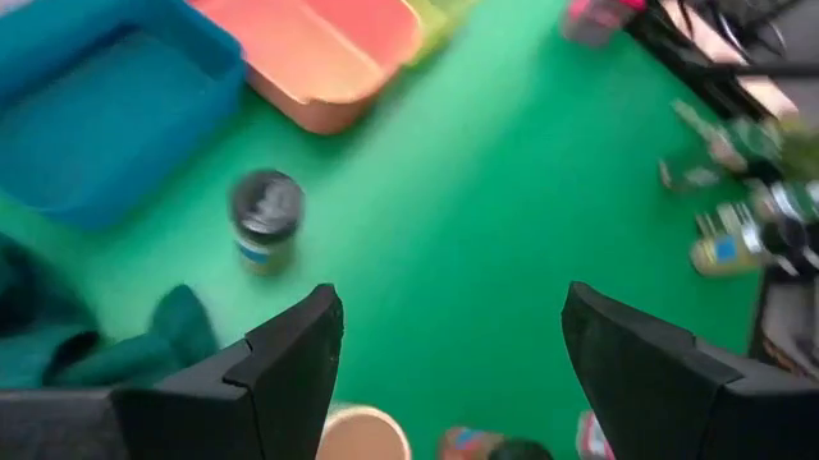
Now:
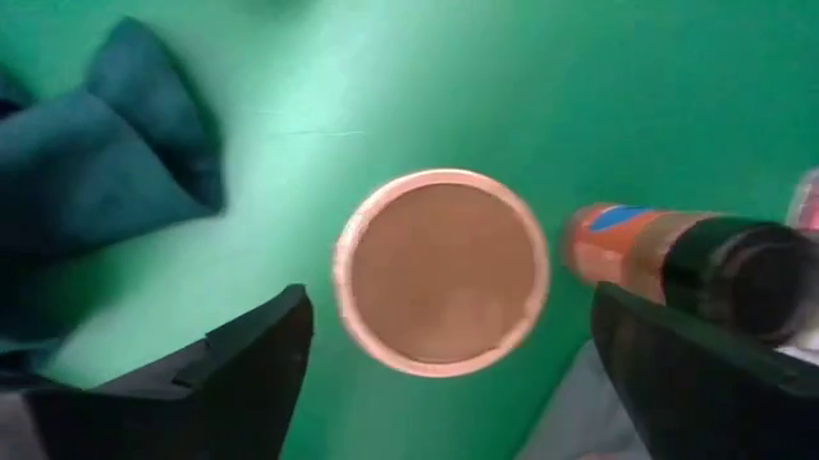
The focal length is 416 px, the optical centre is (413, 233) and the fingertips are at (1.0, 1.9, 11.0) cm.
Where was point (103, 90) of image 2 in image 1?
[164, 332]
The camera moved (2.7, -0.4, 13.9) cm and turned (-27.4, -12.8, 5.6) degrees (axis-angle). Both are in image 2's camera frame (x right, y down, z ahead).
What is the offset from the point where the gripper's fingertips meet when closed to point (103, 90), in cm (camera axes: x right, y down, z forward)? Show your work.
Same point in image 1: (164, 332)
Lens distortion: small
With the camera's turn undone = (164, 332) rotated by (27.4, 12.8, -5.6) degrees = (279, 146)
Shift in x = 279 - 103 = 176 px
Pixels from centre = 279 - 413 = -134 px
Depth = (focal length * move right - pixels from centre * move ahead) / shift = (416 * 2.7 - (-134) * 13.9) / 176 = (1123.2 - (-1862.6)) / 176 = 2985.8 / 176 = 17.0 cm
Right of the camera ≈ -12.9 cm
Down from the camera ≈ -5.9 cm
Offset = (right, down, depth) - fingertips = (-12.9, -5.9, 17.0) - (1.0, 1.9, 11.0) = (-13.9, -7.8, 6.0) cm
Is that point where the fingertips would close? no
